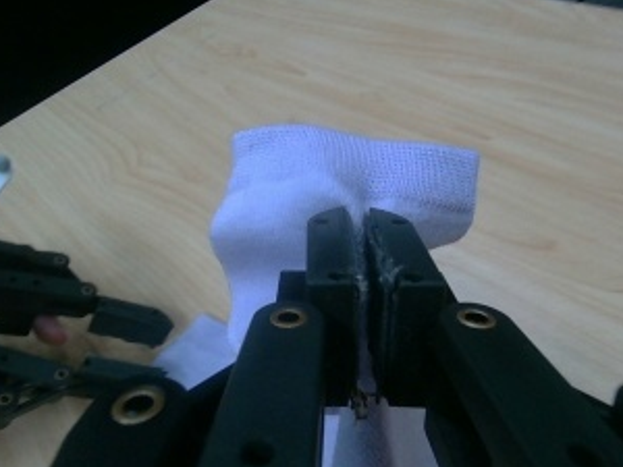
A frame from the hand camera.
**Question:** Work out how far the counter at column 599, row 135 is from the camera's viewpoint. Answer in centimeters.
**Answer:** Roughly 28.7 centimeters

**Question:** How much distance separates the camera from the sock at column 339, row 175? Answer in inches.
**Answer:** Roughly 4.4 inches

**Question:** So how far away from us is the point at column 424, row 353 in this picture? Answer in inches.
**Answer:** Roughly 3.1 inches

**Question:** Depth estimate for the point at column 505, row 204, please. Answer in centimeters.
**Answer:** Roughly 26.8 centimeters

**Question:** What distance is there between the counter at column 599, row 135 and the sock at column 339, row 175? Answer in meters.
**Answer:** Roughly 0.254 meters

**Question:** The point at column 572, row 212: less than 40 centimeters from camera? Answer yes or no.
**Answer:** Yes

